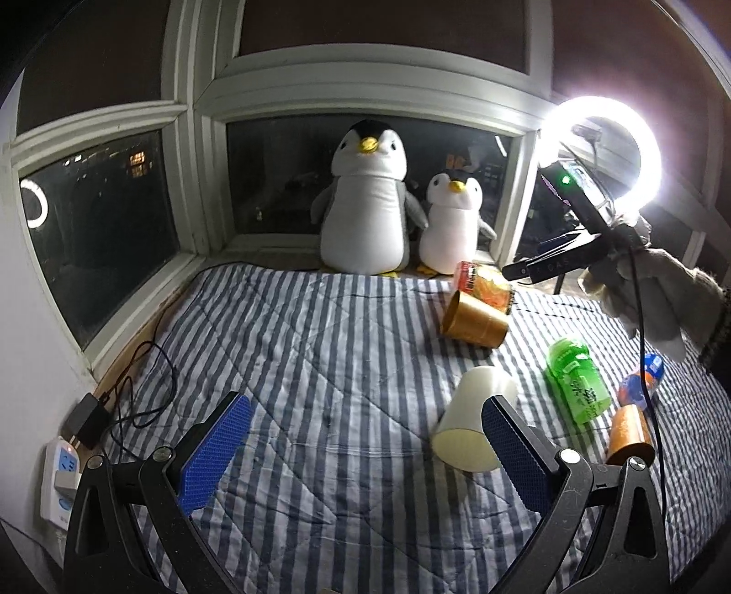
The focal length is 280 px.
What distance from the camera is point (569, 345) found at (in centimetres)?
31.4

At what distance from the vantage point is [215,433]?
0.081 meters

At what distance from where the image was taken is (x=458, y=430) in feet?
0.715

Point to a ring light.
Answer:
[604,151]

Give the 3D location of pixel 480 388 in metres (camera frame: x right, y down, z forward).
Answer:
(0.111, 0.076, 0.252)

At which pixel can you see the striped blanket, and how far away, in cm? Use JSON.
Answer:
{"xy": [320, 347], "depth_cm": 37.5}

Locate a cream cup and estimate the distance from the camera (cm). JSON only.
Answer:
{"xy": [472, 417], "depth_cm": 22.3}

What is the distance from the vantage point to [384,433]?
0.916 feet

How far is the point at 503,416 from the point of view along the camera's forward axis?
9.3 centimetres

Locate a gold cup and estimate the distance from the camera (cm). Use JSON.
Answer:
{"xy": [474, 323], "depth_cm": 35.2}

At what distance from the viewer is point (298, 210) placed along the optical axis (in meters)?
0.618

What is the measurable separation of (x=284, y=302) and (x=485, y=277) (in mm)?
319

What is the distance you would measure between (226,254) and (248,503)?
55.7 cm

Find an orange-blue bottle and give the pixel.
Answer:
[642, 382]

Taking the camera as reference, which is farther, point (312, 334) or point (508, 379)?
point (312, 334)

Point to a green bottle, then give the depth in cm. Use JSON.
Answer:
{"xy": [578, 379], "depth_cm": 27.9}

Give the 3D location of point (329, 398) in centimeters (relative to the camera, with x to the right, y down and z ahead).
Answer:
(-4.3, 10.0, 31.1)

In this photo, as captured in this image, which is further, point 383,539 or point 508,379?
point 508,379

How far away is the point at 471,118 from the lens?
420mm

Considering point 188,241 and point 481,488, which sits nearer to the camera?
point 481,488

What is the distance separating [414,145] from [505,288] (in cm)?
34.7

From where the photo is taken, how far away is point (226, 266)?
1.671 ft

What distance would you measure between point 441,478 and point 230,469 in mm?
212
